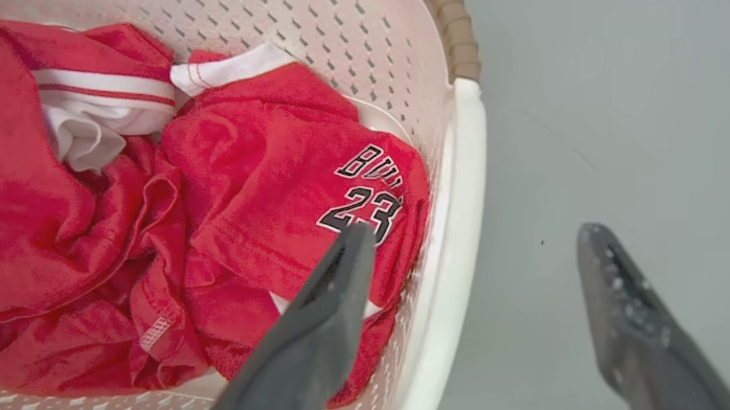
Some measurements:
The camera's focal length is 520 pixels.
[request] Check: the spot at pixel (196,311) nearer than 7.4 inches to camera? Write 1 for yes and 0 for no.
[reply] 0
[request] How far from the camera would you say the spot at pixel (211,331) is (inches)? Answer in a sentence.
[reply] The estimated depth of the spot at pixel (211,331) from the camera is 11.2 inches.
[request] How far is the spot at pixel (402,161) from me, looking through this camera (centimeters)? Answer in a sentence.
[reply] Measured from the camera, the spot at pixel (402,161) is 29.8 centimeters away.
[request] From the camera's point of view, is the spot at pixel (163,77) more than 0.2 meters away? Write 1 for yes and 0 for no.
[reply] 1
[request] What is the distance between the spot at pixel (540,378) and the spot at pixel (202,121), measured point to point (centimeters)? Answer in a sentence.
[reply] Measured point to point, the spot at pixel (540,378) and the spot at pixel (202,121) are 24.5 centimeters apart.
